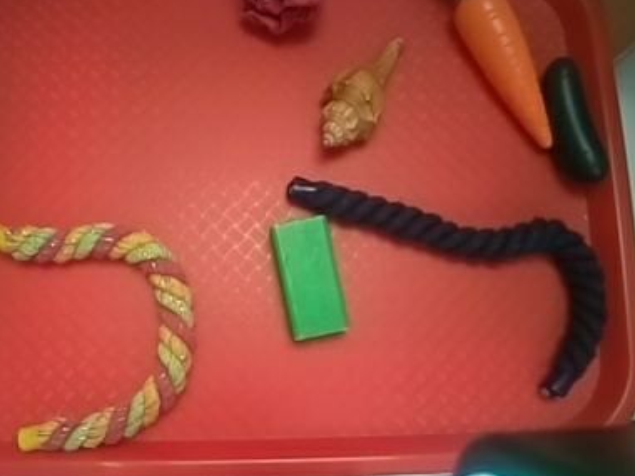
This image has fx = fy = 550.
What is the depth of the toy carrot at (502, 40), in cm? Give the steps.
Real span: about 2.7 cm
Edge pixels: (474, 55), (521, 31)
Apparent span = sqrt((521 - 474)^2 + (55 - 31)^2) = 53 px
Depth = focal length * real span / apparent span = 550 * 2.7 / 53 = 28.0 cm
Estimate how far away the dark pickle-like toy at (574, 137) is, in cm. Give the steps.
Real span: about 6.8 cm
Edge pixels: (549, 63), (590, 182)
Apparent span = sqrt((590 - 549)^2 + (182 - 63)^2) = 126 px
Depth = focal length * real span / apparent span = 550 * 6.8 / 126 = 29.7 cm
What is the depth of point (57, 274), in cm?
29.6
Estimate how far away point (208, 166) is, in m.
0.300
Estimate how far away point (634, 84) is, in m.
0.313
